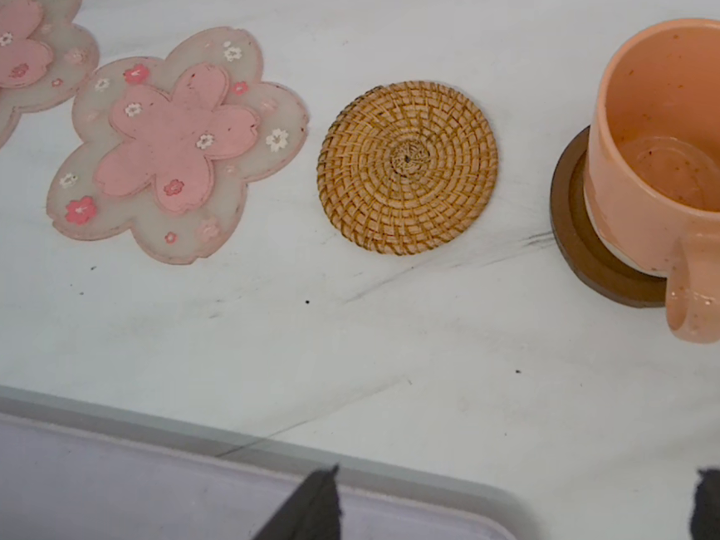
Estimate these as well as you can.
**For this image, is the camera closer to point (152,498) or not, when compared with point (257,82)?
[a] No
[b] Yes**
[b] Yes

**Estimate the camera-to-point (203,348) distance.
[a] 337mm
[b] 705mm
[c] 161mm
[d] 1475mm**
[a] 337mm

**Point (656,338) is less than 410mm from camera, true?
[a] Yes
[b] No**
[a] Yes

